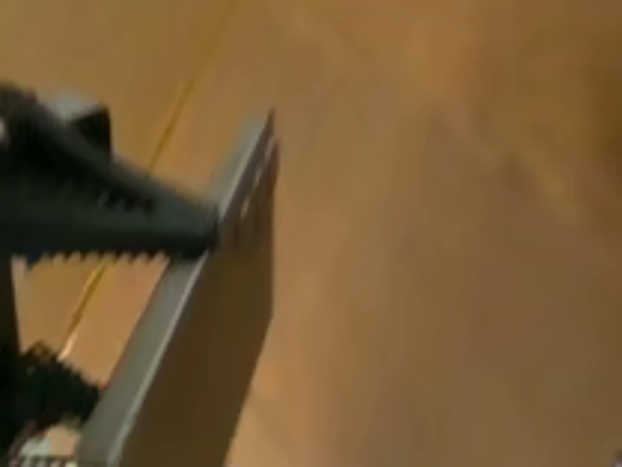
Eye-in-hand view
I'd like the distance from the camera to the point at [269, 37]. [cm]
approx. 72.9 centimeters

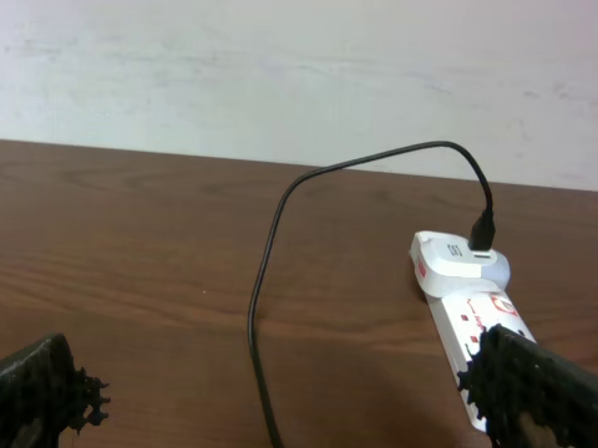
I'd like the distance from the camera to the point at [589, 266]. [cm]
approx. 44.7 centimeters

